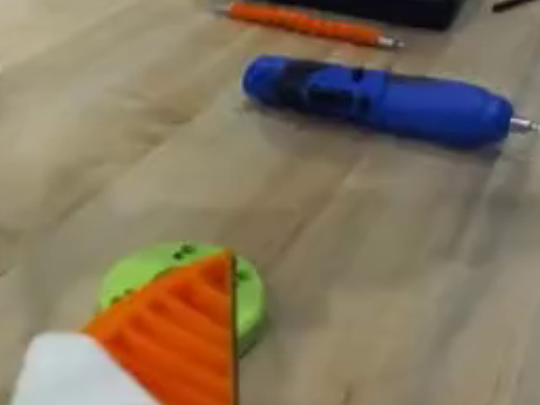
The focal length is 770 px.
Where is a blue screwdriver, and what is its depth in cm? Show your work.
Pixel: (447, 113)
Endpoints: (388, 133), (398, 74)
Apparent span = sqrt((398 - 388)^2 + (133 - 74)^2) = 60 px
Actual span ≈ 4.4 cm
Distance = focal length * actual span / apparent span = 770 * 4.4 / 60 = 56.5 cm
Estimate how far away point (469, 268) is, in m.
0.464
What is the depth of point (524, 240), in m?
0.490
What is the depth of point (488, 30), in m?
0.783
